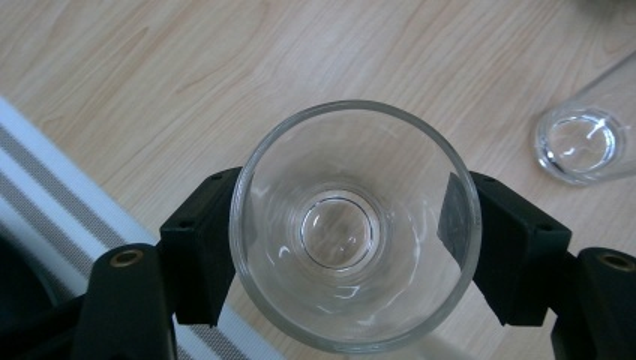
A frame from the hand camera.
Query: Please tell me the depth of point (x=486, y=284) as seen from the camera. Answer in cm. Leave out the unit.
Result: 8.5
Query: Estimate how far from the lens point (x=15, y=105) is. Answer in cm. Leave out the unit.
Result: 24.0
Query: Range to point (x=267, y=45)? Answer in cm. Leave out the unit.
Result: 24.3
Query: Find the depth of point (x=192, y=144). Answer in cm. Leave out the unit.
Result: 22.9
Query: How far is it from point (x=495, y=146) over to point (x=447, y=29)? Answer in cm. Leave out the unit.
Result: 9.5
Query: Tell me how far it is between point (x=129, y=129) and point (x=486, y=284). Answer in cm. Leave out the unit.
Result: 24.1
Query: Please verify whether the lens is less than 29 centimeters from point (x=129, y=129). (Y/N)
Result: Y.
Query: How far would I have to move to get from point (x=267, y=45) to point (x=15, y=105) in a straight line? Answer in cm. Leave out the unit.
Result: 19.2
